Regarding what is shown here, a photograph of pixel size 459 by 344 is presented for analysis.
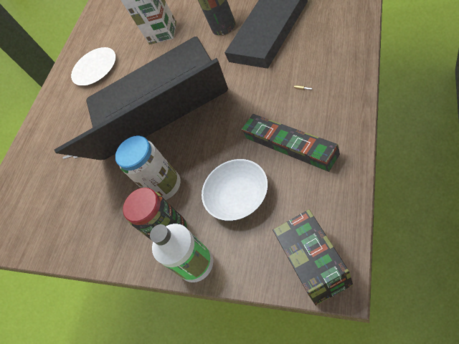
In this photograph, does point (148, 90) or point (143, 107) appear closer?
point (143, 107)

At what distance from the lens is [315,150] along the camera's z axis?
0.74 meters

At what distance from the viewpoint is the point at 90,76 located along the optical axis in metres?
1.15

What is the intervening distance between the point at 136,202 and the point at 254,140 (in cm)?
27.9

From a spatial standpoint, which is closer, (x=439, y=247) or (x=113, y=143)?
(x=113, y=143)

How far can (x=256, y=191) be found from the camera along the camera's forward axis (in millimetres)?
776

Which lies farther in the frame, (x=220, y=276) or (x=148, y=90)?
(x=148, y=90)

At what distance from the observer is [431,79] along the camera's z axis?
5.297ft

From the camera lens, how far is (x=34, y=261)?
0.88m

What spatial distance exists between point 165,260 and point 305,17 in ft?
2.24

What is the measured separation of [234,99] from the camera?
924 millimetres

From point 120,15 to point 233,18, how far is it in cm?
43.1

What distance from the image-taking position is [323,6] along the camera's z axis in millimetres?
985

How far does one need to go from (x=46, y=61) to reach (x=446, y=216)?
5.955ft

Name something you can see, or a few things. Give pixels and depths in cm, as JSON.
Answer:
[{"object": "bottle", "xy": [181, 252], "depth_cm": 64.3}, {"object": "plate", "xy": [93, 66], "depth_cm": 116.9}]

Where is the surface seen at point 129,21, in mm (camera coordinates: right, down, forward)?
(-304, -457, 1234)

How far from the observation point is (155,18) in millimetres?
1061

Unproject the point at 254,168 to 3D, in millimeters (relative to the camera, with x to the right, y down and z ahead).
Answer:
(49, -8, 781)
